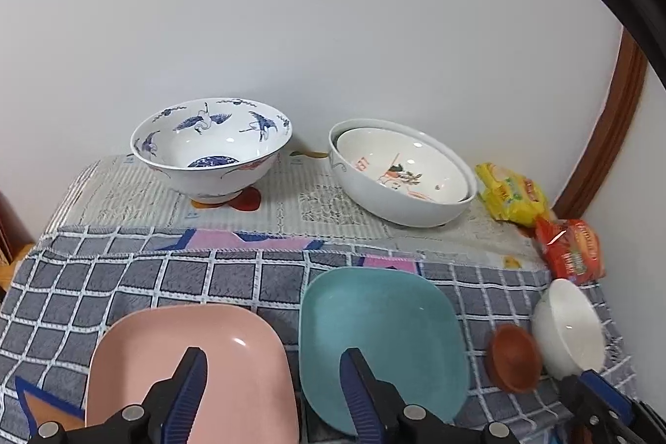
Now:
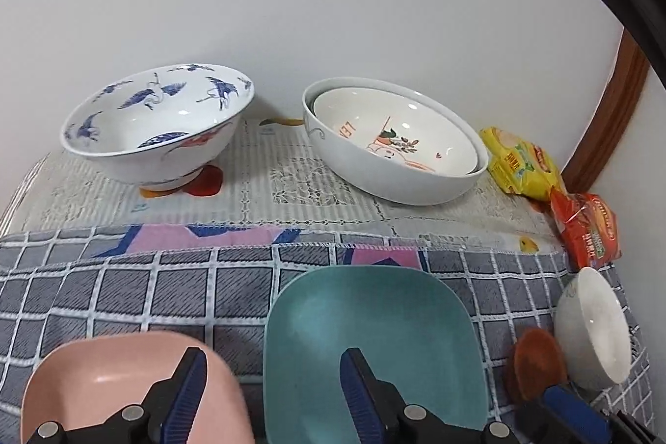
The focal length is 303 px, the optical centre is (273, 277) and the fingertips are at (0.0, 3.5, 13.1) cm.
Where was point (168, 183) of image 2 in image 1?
[219, 197]
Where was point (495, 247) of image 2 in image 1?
[481, 263]
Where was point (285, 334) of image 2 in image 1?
[314, 317]
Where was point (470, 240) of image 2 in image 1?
[459, 256]
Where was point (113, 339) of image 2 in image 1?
[180, 309]
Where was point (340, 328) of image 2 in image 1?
[354, 313]
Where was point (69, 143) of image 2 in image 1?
[139, 154]
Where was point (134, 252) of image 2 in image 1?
[192, 248]
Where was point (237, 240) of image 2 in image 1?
[276, 245]
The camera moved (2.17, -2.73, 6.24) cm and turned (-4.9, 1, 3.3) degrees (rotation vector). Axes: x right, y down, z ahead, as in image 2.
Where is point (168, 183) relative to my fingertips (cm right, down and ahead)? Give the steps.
In image 1: (219, 197)
Lens distortion: too large to triangulate
Estimated depth ≈ 25.6 cm
Right of the camera ≈ -9.6 cm
Down from the camera ≈ -8.7 cm
From the fingertips = (right, down, depth) − fingertips = (-9.6, -8.7, 25.6) − (0.0, 3.5, 13.1) = (-9.6, -12.2, 12.5) cm
Between the fingers? no
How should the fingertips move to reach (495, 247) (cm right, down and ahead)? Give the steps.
In image 1: (481, 263)
Lens distortion: too large to triangulate
Estimated depth ≈ 23.9 cm
Right of the camera ≈ 22.0 cm
Down from the camera ≈ -3.0 cm
From the fingertips = (right, down, depth) − fingertips = (22.0, -3.0, 23.9) − (0.0, 3.5, 13.1) = (22.0, -6.5, 10.8) cm
Between the fingers? no
